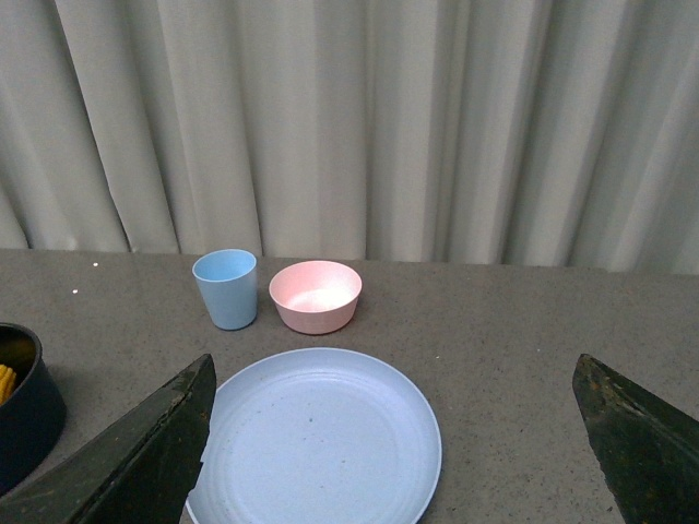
Which direction, left or right, aligns the end effector with the plate at x=317, y=442? Answer in JSON.
Answer:
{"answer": "left"}
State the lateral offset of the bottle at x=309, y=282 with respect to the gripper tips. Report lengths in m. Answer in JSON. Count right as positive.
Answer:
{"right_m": null}
